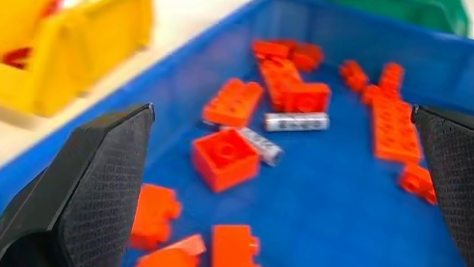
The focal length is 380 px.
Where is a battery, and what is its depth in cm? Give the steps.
Location: (276, 121)
Edges: (264, 123), (328, 121)
Apparent span = √((328 − 264)² + (123 − 121)²) = 64 px
Real span ≈ 4.7 cm
Distance = focal length × real span ÷ apparent span = 380 × 4.7 ÷ 64 = 27.9 cm
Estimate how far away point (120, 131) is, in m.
0.081
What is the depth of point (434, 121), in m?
0.092
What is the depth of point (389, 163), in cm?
26.3
